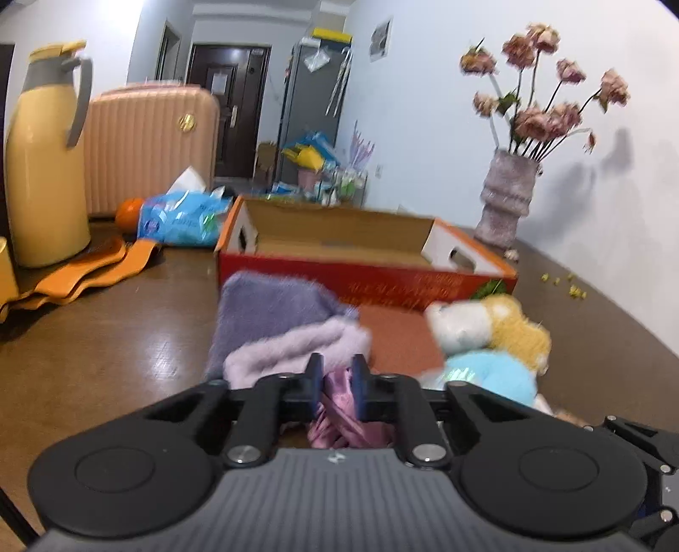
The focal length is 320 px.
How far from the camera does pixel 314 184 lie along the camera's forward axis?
2.53 meters

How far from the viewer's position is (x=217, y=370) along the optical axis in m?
0.21

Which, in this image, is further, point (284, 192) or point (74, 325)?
point (284, 192)

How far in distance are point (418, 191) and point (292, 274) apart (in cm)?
137.9

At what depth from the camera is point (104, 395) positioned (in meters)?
0.17

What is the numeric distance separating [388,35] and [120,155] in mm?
2135

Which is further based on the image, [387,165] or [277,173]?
[277,173]

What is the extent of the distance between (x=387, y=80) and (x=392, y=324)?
2.08m

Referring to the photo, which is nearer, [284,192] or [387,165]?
[387,165]

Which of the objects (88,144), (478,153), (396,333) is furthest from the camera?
(478,153)

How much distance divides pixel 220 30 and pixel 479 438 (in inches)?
198.62

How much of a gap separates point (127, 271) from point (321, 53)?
3.00 m

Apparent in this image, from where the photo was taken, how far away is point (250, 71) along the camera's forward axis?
364.9cm

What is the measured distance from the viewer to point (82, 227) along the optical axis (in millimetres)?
343

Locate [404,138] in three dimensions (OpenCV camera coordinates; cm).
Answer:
(36.8, -80.8, 162.2)

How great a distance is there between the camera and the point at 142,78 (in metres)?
2.03

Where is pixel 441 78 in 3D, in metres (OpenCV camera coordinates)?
(0.494, -0.982, 1.239)

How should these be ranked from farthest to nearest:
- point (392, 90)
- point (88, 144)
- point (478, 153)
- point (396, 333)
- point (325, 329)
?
point (392, 90), point (478, 153), point (88, 144), point (396, 333), point (325, 329)

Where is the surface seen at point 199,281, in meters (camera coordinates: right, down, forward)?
(-0.161, -0.002, 0.343)

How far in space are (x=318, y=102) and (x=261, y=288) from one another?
3.02 m

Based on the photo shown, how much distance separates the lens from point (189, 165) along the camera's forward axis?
0.46 metres

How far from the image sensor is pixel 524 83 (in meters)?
0.77

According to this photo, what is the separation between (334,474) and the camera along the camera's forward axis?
0.05 metres
